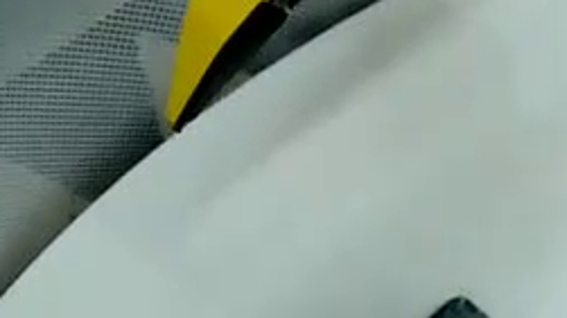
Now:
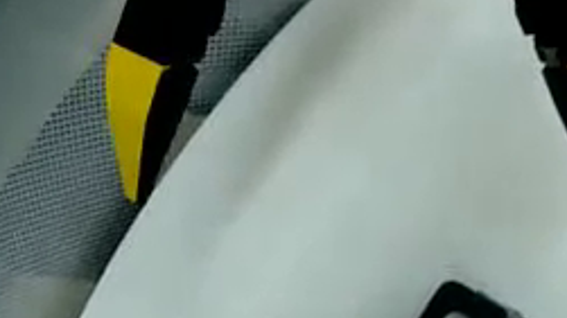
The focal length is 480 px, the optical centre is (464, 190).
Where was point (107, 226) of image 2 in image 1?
[120, 149]
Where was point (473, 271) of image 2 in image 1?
[480, 293]
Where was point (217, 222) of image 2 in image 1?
[241, 179]
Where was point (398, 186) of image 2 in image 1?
[430, 195]
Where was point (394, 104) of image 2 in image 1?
[444, 118]
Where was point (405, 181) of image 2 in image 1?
[438, 192]
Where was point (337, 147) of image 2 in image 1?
[380, 142]
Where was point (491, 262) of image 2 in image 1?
[496, 289]
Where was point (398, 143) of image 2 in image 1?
[440, 155]
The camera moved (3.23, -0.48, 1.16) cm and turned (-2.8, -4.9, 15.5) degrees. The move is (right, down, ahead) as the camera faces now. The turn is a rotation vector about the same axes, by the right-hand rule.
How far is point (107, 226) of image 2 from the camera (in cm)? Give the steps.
Same point in image 1: (120, 149)
Lens distortion: too large to triangulate
Estimated depth ≈ 23.6 cm
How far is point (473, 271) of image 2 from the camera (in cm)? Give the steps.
Same point in image 1: (480, 293)
Lens distortion: small
Without the rotation = (480, 293) rotated by (2.8, 4.9, -15.5) degrees = (544, 256)
Disparity in x = 544 - 473 = 71 px
Pixels from centre = 544 - 464 = 80 px
Depth = (focal length · move right - pixels from centre · move ahead) / disparity = (480 · 3.23 - 80 · 1.16) / 71 = (1550.4 - 92.8) / 71 = 1457.6 / 71 = 20.5 cm
